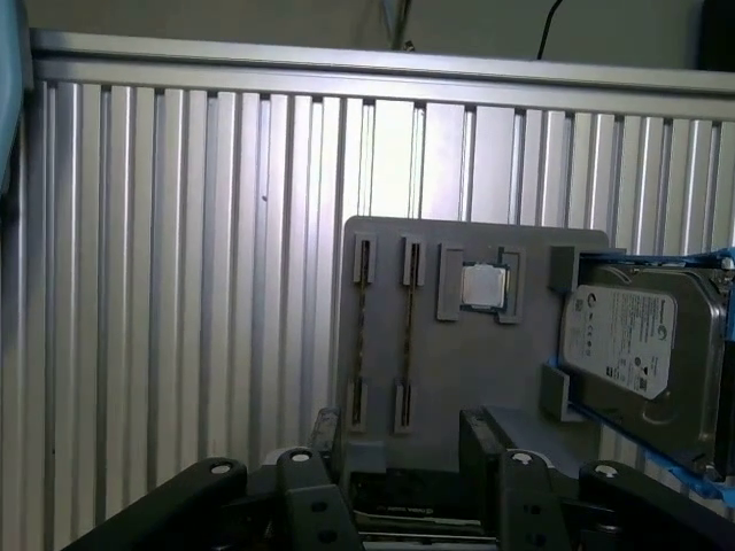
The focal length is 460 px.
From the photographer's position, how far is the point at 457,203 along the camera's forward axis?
0.35 meters

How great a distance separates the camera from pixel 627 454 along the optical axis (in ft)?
1.21

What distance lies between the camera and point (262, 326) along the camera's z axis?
0.35 metres

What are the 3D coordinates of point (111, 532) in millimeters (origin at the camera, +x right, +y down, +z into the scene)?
(-45, 44, 79)

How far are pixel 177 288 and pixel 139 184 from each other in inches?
3.32

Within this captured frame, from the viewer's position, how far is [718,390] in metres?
0.21

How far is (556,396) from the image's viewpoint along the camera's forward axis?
0.33m

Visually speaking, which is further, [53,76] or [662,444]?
[53,76]

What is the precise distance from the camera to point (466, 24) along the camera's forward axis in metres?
0.59

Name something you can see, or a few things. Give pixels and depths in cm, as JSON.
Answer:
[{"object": "grey plastic holder tray", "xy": [459, 378], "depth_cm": 35.3}, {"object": "small square silver processor chip", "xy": [484, 286], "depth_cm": 34.1}, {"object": "ribbed aluminium table", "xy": [172, 286], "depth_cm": 34.8}]

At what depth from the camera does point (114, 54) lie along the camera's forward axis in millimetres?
335

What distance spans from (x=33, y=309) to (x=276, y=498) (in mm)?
343

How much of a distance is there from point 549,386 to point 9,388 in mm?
415

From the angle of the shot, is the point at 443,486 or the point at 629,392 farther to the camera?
the point at 443,486

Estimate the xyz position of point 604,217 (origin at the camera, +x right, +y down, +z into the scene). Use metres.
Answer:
(0.188, -0.050, 0.358)

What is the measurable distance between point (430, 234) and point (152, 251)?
213mm

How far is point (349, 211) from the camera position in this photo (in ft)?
1.15

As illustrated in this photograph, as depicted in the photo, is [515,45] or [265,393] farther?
[515,45]
